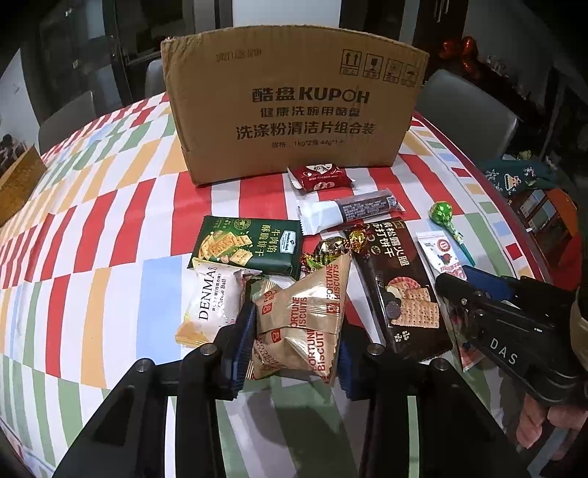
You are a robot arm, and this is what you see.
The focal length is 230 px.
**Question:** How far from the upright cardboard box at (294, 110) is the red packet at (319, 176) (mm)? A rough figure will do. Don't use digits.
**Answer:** Sixty-six millimetres

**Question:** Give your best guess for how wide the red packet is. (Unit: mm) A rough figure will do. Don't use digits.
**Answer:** Twenty-five millimetres

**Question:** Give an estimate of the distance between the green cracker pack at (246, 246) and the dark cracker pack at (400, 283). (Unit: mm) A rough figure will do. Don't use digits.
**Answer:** One hundred fourteen millimetres

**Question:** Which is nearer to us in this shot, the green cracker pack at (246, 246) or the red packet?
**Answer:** The green cracker pack

